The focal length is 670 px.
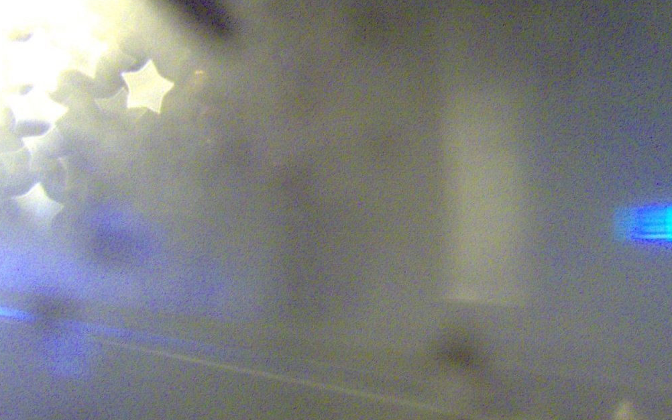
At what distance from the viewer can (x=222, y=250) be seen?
9692 mm

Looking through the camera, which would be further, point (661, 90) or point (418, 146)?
point (418, 146)

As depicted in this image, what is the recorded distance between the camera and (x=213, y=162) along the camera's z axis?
9846 millimetres

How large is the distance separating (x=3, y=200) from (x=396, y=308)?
35.8 feet

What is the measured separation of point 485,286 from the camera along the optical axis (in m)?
6.77

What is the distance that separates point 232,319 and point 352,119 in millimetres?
3240

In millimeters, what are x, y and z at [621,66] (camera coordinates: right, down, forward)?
(2536, -1243, 5911)

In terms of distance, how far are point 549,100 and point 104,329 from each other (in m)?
8.19

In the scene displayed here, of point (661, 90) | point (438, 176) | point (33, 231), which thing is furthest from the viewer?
point (33, 231)

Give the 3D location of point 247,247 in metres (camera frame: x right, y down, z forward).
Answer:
(-1.22, 0.51, 9.31)

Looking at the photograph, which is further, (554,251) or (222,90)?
(222,90)

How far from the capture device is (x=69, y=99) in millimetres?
12402

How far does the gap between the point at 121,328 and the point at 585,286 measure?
7.67 meters

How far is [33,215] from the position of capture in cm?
1377

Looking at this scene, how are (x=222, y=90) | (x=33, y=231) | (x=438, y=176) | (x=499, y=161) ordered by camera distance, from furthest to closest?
(x=33, y=231) > (x=222, y=90) > (x=438, y=176) > (x=499, y=161)

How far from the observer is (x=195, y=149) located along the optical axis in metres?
10.2

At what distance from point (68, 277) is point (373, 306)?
274 inches

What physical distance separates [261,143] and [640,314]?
5.31m

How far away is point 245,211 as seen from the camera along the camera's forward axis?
943 cm

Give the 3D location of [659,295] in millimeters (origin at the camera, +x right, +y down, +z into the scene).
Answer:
(2764, 710, 5664)

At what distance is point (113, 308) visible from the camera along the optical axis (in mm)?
11504

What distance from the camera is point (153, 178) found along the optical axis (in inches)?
431
